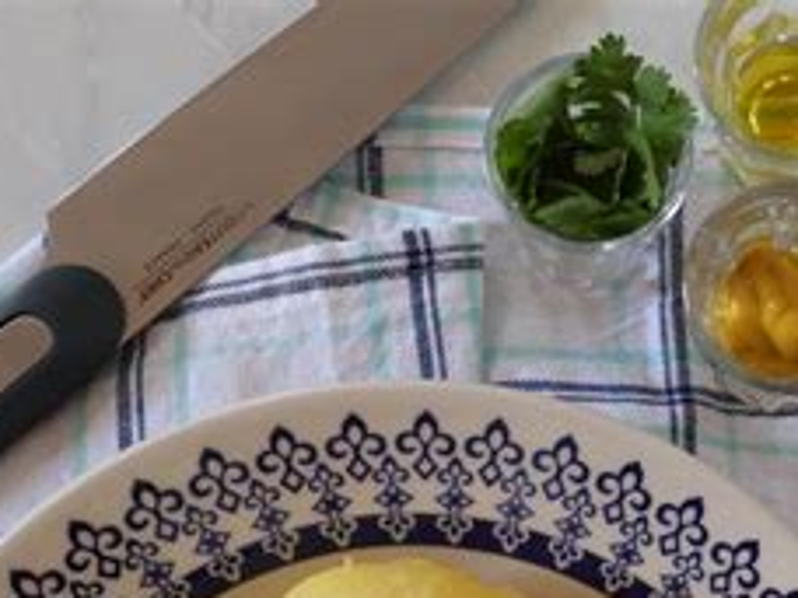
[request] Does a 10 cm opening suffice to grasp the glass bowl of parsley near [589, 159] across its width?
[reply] Yep
